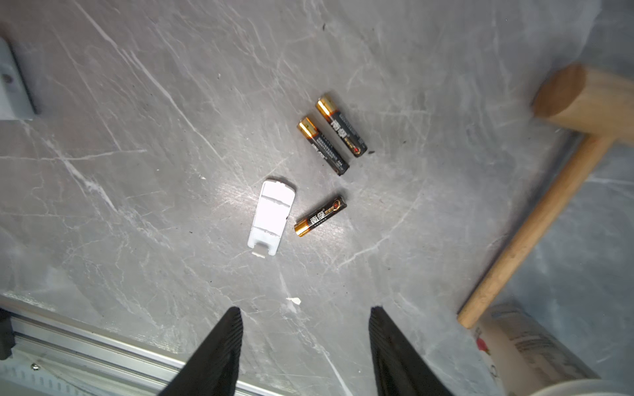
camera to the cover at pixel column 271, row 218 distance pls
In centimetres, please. 17.5
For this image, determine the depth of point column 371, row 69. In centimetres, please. 13.8
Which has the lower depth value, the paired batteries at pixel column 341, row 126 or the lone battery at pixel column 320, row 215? paired batteries
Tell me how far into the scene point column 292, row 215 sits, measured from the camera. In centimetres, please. 17.6
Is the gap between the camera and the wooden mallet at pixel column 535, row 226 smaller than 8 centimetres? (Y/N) N
